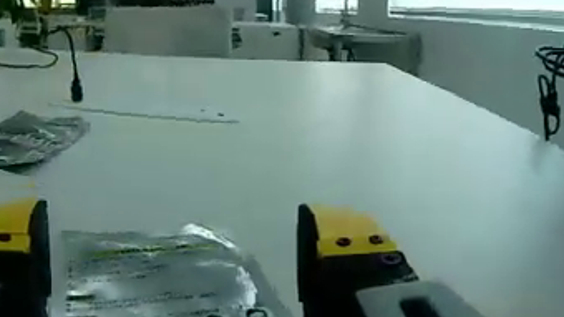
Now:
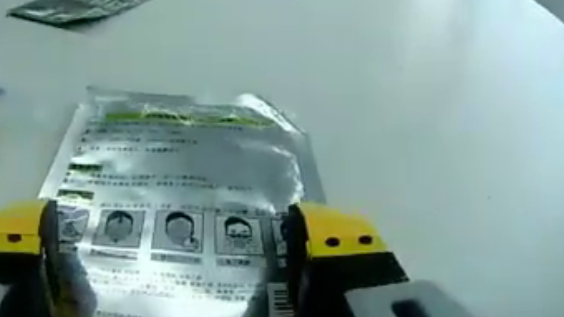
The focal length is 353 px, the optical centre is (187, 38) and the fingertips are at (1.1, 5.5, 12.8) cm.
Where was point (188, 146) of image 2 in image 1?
[159, 271]
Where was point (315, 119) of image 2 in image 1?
[249, 234]
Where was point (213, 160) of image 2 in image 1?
[182, 278]
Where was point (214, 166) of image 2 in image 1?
[185, 282]
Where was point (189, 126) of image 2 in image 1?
[154, 256]
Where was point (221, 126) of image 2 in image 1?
[179, 252]
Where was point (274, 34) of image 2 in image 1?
[198, 166]
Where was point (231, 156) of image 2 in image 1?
[194, 273]
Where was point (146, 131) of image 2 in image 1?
[121, 264]
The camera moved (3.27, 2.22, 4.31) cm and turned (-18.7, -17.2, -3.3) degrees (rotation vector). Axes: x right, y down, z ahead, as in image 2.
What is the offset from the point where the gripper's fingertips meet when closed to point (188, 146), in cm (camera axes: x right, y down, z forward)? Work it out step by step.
Same point in image 1: (159, 271)
Lens distortion: too large to triangulate
Depth by eye ≈ 15.3 cm
Right of the camera ≈ 0.0 cm
Down from the camera ≈ 4.9 cm
Offset = (right, down, depth) - fingertips = (0.0, 4.9, 15.3) - (1.1, 5.5, 12.8) = (-1.1, -0.6, 2.5) cm
Is that point where the fingertips would close? no
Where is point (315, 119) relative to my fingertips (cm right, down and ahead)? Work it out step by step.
Same point in image 1: (249, 234)
Lens distortion: too large to triangulate
Depth by eye ≈ 18.0 cm
Right of the camera ≈ 7.0 cm
Down from the camera ≈ 4.4 cm
Offset = (right, down, depth) - fingertips = (7.0, 4.4, 18.0) - (1.1, 5.5, 12.8) = (5.9, -1.1, 5.2) cm
Is that point where the fingertips would close? no
